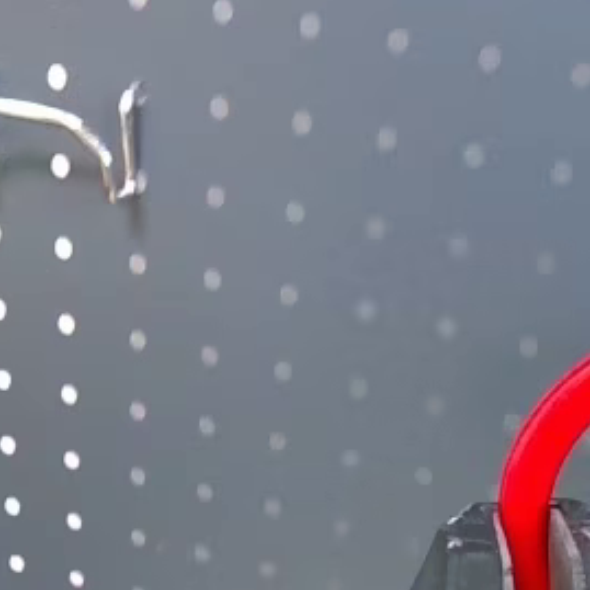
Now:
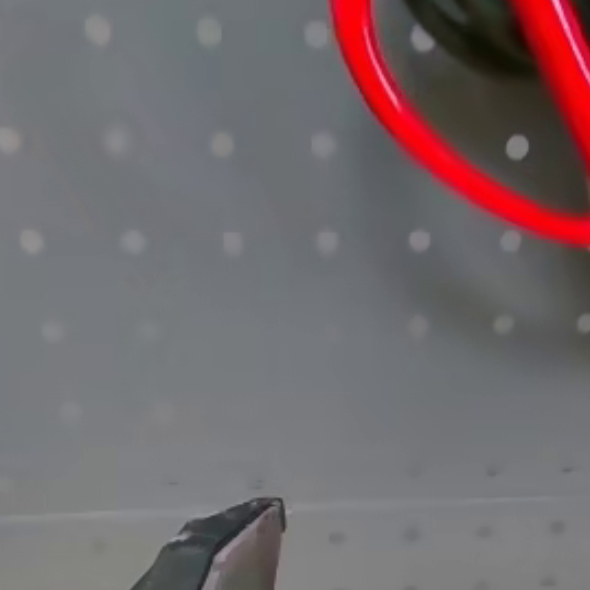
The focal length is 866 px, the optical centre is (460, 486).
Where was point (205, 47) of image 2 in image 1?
[506, 434]
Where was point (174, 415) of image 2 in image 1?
out of view
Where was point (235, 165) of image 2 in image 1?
hidden
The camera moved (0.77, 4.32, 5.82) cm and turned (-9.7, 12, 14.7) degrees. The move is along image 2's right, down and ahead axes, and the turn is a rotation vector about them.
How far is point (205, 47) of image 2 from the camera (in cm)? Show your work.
Match in image 1: (506, 434)
Lens distortion: small
With the camera's turn undone = (506, 434) rotated by (9.7, -12, -14.7) degrees = (289, 297)
Parallax in y = 297 - 47 = 250 px
Pixels from centre = 297 - 486 = -189 px
Depth = (focal length * move down - pixels from centre * move ahead) / parallax = (866 * 4.32 - (-189) * 5.82) / 250 = (3741.12 - (-1099.98)) / 250 = 4841.1 / 250 = 19.4 cm
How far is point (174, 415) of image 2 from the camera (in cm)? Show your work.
Match in image 1: out of view, so can't triangulate
Depth by eye: about 24.1 cm
